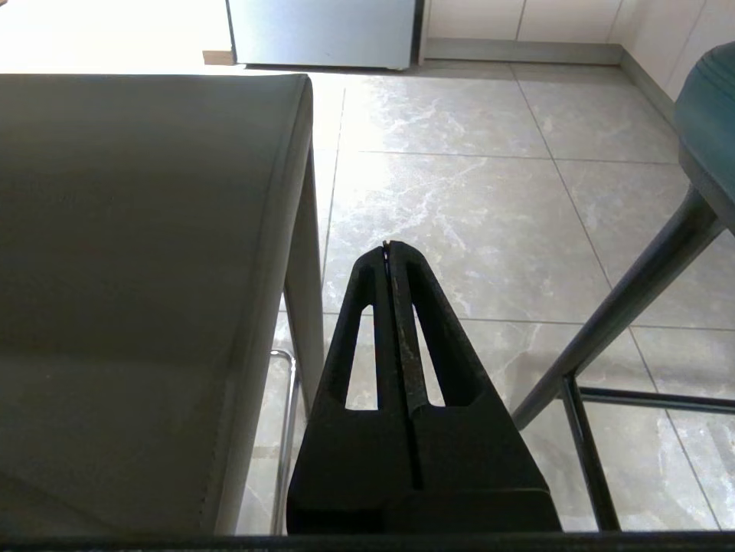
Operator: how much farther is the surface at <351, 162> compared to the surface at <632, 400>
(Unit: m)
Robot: Roughly 0.64 metres
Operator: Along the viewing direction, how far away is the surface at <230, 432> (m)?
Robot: Roughly 0.18 metres
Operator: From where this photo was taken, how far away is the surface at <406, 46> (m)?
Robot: Roughly 1.70 metres
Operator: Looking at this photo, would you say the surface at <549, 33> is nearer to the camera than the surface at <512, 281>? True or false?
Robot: False
